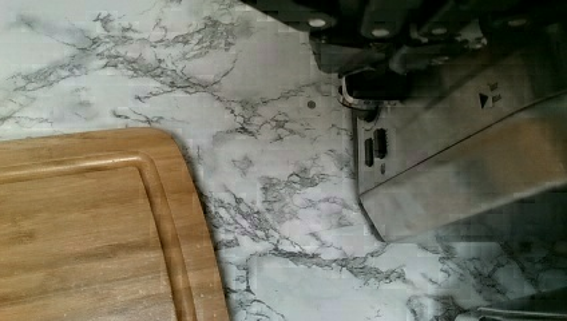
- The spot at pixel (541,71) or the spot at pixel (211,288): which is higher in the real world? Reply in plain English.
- The one that's higher is the spot at pixel (541,71).
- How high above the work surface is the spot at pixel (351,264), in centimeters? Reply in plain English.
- Measured up from the work surface, the spot at pixel (351,264) is at 0.0 centimetres.
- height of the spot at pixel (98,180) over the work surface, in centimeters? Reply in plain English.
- Measured up from the work surface, the spot at pixel (98,180) is at 1.9 centimetres.
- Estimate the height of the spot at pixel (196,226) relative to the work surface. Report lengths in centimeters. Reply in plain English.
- Relative to the work surface, the height of the spot at pixel (196,226) is 1.9 centimetres.
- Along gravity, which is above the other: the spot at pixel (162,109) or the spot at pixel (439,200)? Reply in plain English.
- The one that's higher is the spot at pixel (439,200).
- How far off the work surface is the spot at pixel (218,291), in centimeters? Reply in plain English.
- Relative to the work surface, the height of the spot at pixel (218,291) is 1.9 centimetres.
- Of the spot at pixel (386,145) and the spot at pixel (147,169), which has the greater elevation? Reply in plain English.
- The one that's higher is the spot at pixel (386,145).
